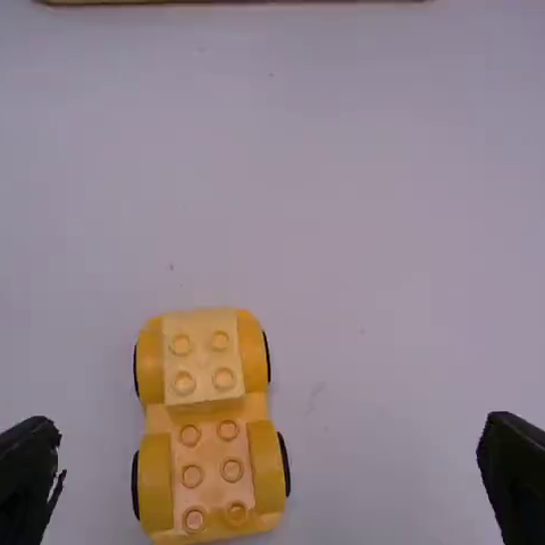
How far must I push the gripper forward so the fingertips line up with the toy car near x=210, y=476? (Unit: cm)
5.4 cm
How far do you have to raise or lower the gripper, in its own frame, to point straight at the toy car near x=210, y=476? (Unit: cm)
7.6 cm down
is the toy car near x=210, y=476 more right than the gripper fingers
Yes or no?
no
